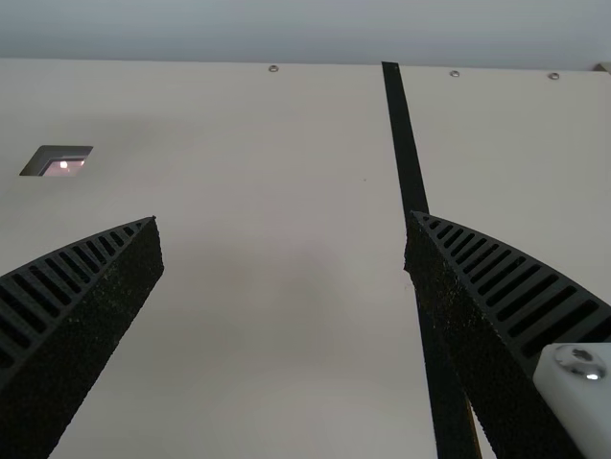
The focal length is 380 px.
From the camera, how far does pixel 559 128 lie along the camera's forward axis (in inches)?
16.95

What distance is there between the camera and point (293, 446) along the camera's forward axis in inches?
9.16

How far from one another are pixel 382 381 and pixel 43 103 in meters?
0.496

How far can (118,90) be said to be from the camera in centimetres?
47.4

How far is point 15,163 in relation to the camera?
39.1cm

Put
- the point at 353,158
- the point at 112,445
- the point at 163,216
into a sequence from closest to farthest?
the point at 112,445, the point at 163,216, the point at 353,158

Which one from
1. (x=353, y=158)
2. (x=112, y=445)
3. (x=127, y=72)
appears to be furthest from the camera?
(x=127, y=72)

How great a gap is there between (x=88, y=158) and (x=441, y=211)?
0.363 m

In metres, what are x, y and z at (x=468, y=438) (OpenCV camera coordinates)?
(0.102, 0.131, 0.234)

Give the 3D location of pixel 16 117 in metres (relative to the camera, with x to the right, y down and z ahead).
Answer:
(-0.339, -0.131, 0.438)

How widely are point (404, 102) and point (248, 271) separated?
293 mm

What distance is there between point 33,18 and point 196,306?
0.538 metres

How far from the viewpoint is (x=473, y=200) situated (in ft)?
1.181

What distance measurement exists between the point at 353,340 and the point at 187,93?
36.6 centimetres

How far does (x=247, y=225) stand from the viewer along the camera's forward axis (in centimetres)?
34.3

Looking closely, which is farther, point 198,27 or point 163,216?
point 198,27

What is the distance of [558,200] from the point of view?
0.361 meters

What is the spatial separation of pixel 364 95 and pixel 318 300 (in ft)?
0.953

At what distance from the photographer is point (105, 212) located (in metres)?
0.351

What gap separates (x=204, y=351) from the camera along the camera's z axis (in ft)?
0.892

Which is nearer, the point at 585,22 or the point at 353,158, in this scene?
the point at 353,158

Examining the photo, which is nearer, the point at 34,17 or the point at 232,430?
the point at 232,430

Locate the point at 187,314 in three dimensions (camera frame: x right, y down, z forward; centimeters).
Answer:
(-9.1, 6.5, 28.9)
